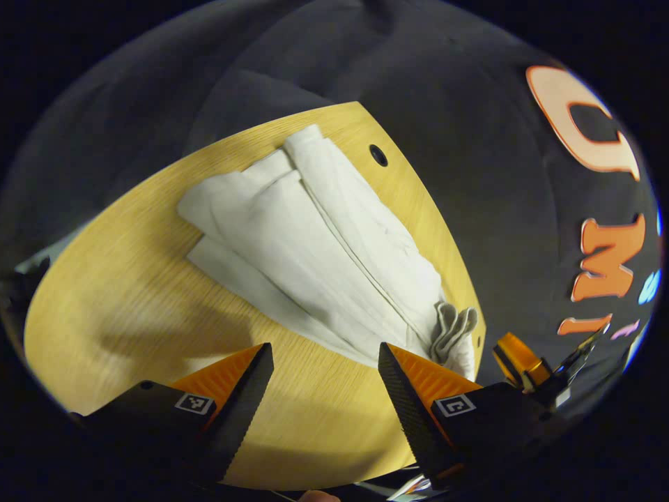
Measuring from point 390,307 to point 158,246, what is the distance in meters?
0.261

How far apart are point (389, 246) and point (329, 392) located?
8.71 inches

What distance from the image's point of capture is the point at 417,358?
11.1 cm

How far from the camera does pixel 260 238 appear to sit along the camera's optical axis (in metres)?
0.174

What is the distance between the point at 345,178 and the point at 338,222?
78 millimetres

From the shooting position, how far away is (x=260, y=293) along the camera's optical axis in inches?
6.70

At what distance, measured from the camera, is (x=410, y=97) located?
33.1cm

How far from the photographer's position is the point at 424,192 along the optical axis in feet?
1.630

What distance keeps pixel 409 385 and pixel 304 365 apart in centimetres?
12.7

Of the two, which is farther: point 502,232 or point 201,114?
point 502,232

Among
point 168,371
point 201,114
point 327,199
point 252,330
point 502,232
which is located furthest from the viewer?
point 502,232

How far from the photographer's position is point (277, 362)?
0.165 m

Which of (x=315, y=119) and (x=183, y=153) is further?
(x=183, y=153)

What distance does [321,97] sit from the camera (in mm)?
378

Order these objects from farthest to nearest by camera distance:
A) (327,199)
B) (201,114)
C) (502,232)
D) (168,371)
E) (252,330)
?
(502,232), (201,114), (327,199), (252,330), (168,371)

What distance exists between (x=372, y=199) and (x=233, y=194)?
0.641 feet

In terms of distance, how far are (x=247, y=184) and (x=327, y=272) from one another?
0.121 m

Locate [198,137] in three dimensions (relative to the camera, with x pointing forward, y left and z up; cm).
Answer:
(38.5, 31.2, 30.5)

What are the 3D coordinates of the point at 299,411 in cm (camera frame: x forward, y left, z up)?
(16.0, 3.2, -17.5)

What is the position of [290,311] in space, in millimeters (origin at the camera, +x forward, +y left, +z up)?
(182, 37, -59)

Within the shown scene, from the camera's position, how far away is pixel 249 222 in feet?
0.564

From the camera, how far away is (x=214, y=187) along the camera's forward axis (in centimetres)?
15.8

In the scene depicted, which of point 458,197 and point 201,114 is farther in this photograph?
point 458,197
